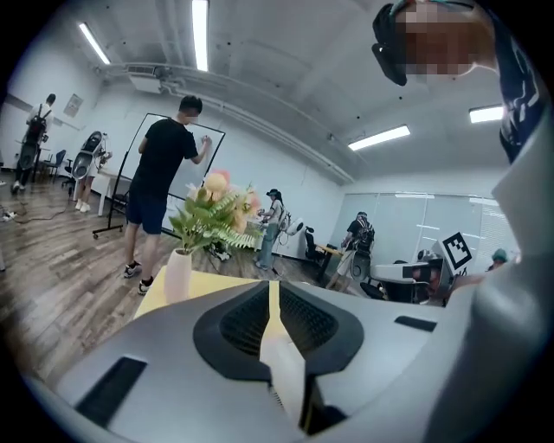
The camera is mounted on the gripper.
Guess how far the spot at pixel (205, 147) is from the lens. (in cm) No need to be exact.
124 cm
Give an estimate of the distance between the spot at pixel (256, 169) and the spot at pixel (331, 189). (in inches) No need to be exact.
94 in
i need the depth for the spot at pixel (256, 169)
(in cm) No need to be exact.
313 cm
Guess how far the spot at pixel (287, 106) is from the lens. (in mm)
2818 mm
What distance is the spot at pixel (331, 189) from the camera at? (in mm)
3928 mm
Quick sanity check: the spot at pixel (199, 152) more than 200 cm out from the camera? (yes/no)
No
